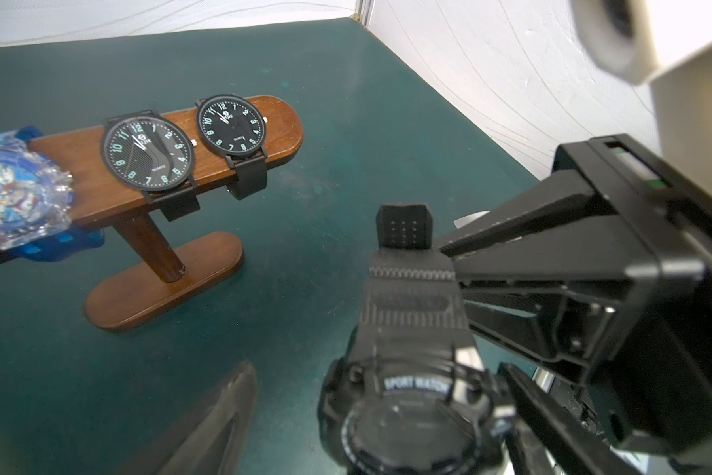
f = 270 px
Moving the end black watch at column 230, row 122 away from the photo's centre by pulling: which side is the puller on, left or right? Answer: Left.
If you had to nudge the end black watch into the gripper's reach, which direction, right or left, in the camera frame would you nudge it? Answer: Right.
